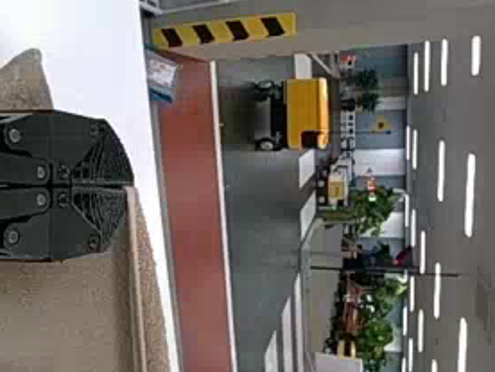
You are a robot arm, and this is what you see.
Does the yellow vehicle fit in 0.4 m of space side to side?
Nope
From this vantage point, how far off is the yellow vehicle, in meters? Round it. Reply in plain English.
4.0 m, roughly.
